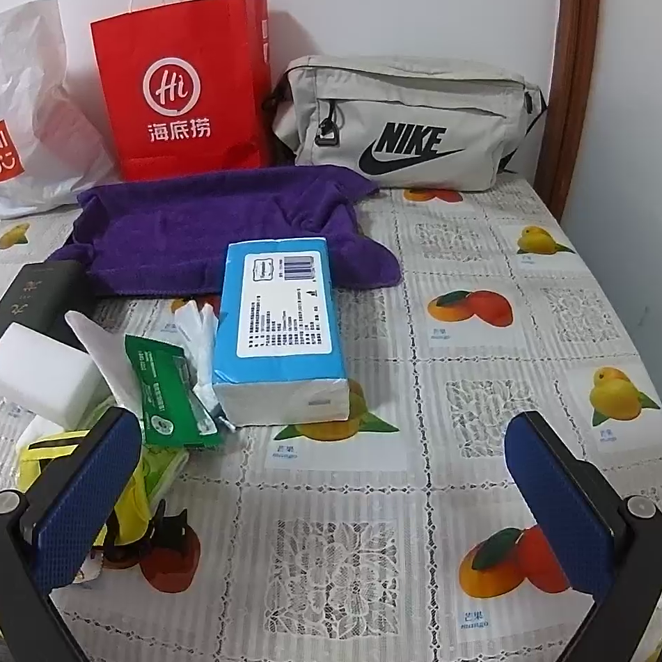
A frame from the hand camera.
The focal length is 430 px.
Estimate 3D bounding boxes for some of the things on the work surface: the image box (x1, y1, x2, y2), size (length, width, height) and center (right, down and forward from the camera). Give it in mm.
1. blue and white box: [212, 238, 349, 426], [150, 87, 61], [-41, 0, 339] mm

